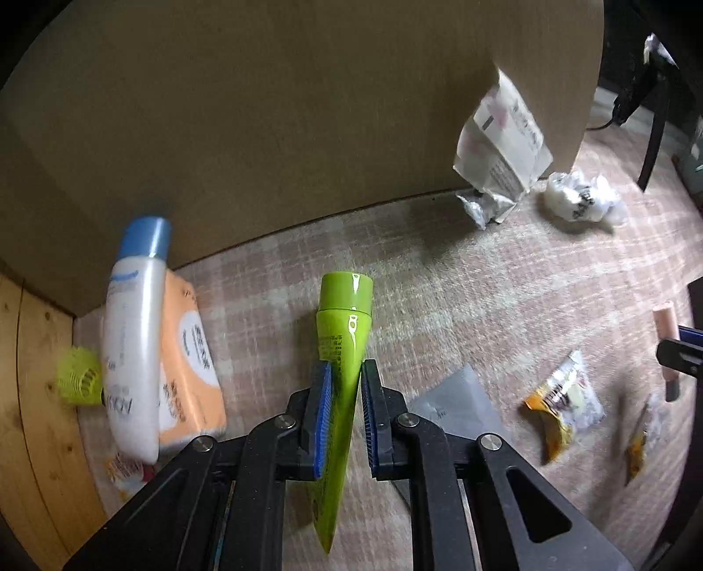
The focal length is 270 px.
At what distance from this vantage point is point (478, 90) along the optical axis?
89mm

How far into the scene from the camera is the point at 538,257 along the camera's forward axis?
133 mm

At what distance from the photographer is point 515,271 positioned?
0.438 feet

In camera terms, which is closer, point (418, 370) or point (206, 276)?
point (418, 370)

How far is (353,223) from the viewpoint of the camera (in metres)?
0.156

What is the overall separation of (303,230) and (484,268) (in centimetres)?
10.9

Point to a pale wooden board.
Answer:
(40, 395)

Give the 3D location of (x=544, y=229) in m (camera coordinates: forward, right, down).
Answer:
(0.137, 0.128, -0.045)

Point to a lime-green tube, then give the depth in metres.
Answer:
[345,334], 0.113 metres

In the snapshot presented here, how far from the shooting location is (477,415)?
11.4cm

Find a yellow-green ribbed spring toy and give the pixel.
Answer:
[79, 376]

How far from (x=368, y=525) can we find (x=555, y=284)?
17.4 centimetres

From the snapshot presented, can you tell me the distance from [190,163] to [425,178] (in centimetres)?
12.8

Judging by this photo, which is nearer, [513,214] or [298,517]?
[298,517]

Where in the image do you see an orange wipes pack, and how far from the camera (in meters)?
(189, 365), 0.113 meters

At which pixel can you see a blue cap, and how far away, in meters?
(146, 238), 0.103 meters

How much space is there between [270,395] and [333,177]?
0.121 metres

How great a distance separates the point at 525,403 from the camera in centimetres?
11.3

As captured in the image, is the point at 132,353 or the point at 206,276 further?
the point at 206,276

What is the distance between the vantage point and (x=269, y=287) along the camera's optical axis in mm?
152

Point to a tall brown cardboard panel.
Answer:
(286, 114)

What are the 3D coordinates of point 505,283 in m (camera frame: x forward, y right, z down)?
(0.133, 0.088, -0.009)

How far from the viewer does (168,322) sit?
112 millimetres
